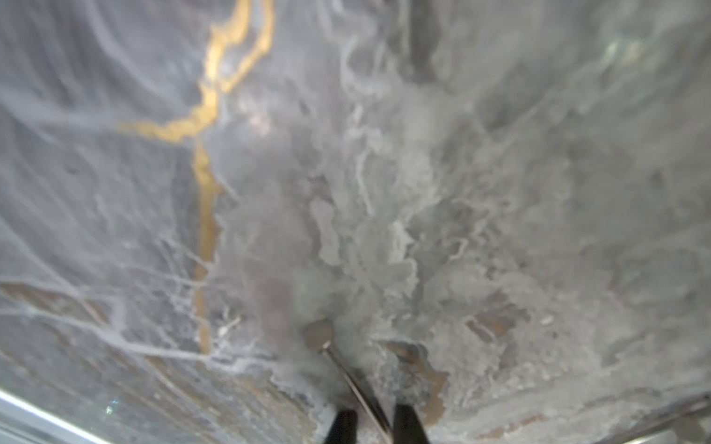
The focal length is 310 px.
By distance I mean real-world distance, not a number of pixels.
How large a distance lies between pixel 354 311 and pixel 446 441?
0.226 ft

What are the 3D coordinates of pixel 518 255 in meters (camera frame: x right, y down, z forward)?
(0.032, 0.006, 0.059)

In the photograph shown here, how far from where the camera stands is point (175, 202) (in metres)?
0.06

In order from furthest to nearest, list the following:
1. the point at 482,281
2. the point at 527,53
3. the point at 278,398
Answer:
1. the point at 278,398
2. the point at 482,281
3. the point at 527,53

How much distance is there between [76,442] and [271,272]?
10.2 centimetres

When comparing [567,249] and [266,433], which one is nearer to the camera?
[567,249]

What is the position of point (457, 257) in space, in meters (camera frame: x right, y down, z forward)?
(0.020, 0.007, 0.060)

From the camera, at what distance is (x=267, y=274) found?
0.207ft

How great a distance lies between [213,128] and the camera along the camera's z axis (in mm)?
48

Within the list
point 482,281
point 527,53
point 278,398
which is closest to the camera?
point 527,53

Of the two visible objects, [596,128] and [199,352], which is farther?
[199,352]

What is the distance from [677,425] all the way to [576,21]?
0.13 m

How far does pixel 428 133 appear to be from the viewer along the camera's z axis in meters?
0.05

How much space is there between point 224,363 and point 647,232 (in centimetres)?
9.6

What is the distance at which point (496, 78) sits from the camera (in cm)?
4.3

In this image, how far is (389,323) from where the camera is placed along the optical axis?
0.07 metres

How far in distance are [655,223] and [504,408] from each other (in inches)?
2.54

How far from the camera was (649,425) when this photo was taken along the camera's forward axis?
9.6 centimetres

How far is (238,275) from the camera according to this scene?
2.50 inches

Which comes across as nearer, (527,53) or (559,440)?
(527,53)

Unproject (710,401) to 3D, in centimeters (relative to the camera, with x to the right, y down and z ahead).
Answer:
(11.1, 5.2, 8.7)

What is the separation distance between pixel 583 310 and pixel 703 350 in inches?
1.64

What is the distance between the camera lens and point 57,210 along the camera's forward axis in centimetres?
5.7
